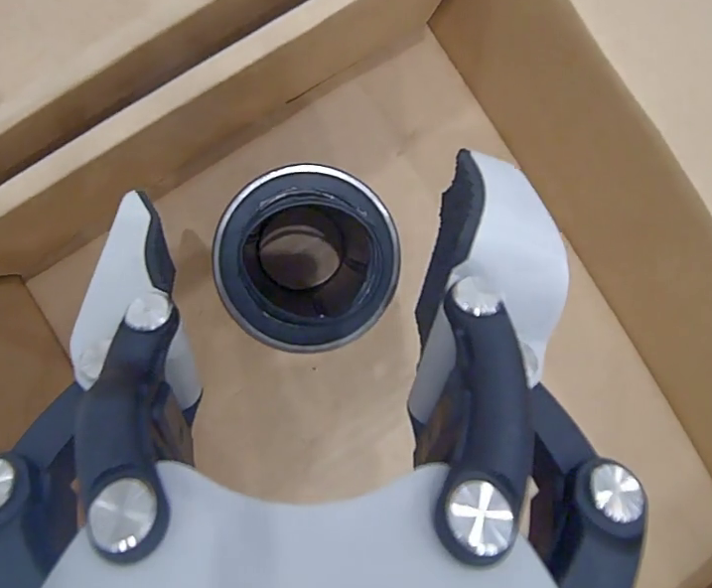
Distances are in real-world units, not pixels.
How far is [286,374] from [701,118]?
0.18 metres

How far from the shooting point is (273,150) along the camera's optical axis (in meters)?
0.19

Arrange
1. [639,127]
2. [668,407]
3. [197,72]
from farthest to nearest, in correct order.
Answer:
[668,407], [639,127], [197,72]

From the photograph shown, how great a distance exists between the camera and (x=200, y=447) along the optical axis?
0.20 m

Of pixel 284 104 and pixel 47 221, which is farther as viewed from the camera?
pixel 284 104

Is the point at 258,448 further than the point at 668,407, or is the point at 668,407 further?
the point at 668,407

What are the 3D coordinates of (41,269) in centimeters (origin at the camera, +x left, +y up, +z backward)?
(12.8, 0.8, -18.5)

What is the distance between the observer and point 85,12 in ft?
0.57

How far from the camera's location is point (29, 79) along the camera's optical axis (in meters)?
0.17

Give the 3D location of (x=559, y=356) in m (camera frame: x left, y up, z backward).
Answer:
(-0.086, -0.026, -0.217)

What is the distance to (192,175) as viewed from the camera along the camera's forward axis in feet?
0.62

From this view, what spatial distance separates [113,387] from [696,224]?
17.1cm

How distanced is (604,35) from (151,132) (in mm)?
144

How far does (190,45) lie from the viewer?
0.14 metres

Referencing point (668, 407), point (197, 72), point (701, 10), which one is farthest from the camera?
point (668, 407)

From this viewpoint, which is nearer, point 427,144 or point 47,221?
point 47,221

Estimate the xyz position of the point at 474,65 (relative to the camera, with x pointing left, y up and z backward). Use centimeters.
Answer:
(-4.9, 9.4, -18.6)

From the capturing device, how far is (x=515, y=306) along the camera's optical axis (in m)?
0.10

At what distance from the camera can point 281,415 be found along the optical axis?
0.21m

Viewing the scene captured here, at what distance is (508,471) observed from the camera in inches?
2.81

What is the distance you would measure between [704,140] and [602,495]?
0.14 m

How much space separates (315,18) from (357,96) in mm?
66

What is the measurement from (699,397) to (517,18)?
16.9 centimetres
